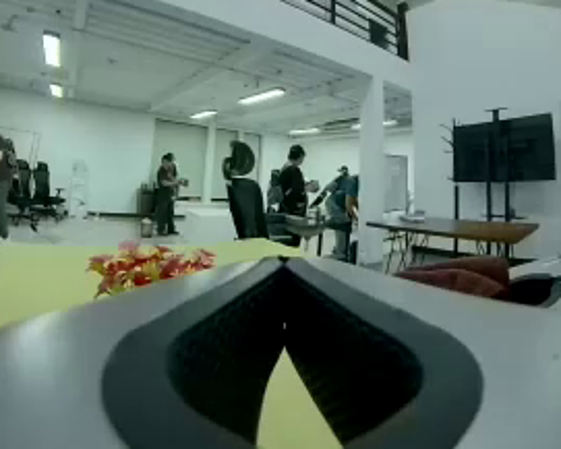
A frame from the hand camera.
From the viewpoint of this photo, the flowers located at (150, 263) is 0.4 m away.
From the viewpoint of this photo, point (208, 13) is 2.2 m away.
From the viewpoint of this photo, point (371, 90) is 3.6 m away.
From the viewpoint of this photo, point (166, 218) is 5.6 m away.
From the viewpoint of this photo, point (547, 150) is 2.6 m away.
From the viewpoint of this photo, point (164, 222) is 5.7 m away.
